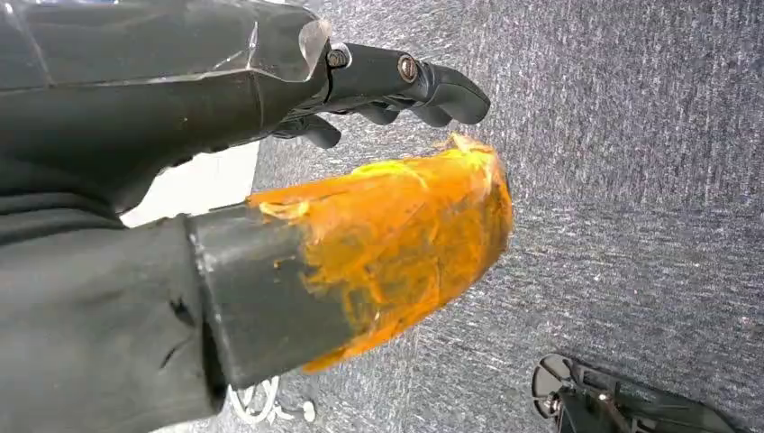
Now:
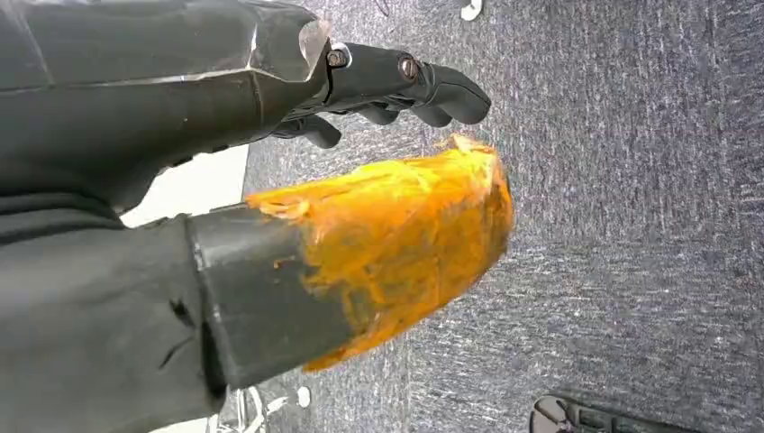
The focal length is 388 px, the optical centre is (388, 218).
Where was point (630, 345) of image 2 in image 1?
[647, 315]
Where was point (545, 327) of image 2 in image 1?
[562, 288]
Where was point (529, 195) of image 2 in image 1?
[563, 151]
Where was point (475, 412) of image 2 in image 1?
[480, 361]
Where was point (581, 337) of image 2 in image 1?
[597, 302]
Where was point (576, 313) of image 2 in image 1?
[595, 278]
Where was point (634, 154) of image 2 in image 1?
[688, 117]
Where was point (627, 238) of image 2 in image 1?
[664, 207]
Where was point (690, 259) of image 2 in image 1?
[729, 235]
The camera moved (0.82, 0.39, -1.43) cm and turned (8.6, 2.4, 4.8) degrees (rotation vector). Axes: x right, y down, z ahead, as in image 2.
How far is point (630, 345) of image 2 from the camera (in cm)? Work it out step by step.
Same point in image 1: (647, 315)
Lens distortion: small
Without the rotation = (647, 315) rotated by (-8.6, -2.4, -4.8) degrees = (645, 354)
Parallax in x = 645 - 630 = 15 px
Pixels from centre = 645 - 388 = 257 px
Depth = (focal length * move right - pixels from centre * move ahead) / parallax = (388 * 0.82 - 257 * (-1.43)) / 15 = (318.16 - (-367.51)) / 15 = 685.67 / 15 = 45.7 cm
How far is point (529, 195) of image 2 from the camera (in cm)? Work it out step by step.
Same point in image 1: (563, 151)
Lens distortion: small
Without the rotation = (563, 151) rotated by (-8.6, -2.4, -4.8) degrees = (537, 197)
Parallax in x = 537 - 529 = 8 px, too small to triangulate
Depth: about 57.4 cm
